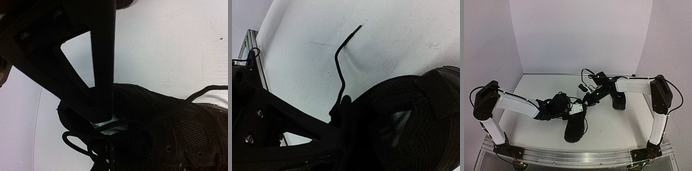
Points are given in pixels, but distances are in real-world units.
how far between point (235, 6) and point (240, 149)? My estimate is 57.4 cm.
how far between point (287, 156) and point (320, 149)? My estimate is 2.1 cm.
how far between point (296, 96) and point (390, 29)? My estimate is 21.8 cm.
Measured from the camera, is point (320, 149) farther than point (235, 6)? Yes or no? No.
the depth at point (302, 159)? It's 10.1 cm away.
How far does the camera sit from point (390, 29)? Its depth is about 20.7 cm.
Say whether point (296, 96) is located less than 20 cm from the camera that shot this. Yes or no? No.
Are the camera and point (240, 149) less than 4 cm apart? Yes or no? No.
